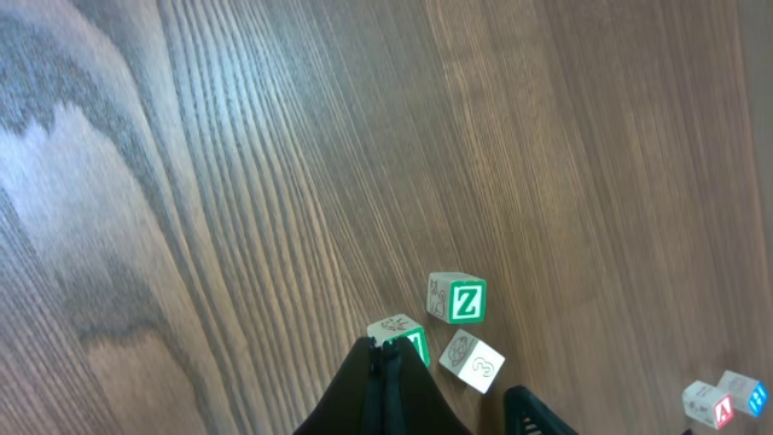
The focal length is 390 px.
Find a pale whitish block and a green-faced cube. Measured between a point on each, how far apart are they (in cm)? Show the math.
Pale whitish block: pixel (474, 361), depth ≈ 27.7 cm
Green-faced cube: pixel (457, 289), depth ≈ 26.7 cm
Difference across the image ≈ 5.5 cm
Depth difference = 27.7 - 26.7 = 1.0 cm
Distance = sqrt(difference across the image^2 + depth difference^2) = sqrt(5.5^2 + 1.0^2) = 5.6 cm
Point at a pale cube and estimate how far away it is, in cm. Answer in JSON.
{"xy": [747, 390], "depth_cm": 42.2}
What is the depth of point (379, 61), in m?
0.270
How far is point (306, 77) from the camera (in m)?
0.251
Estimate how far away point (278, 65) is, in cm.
24.5
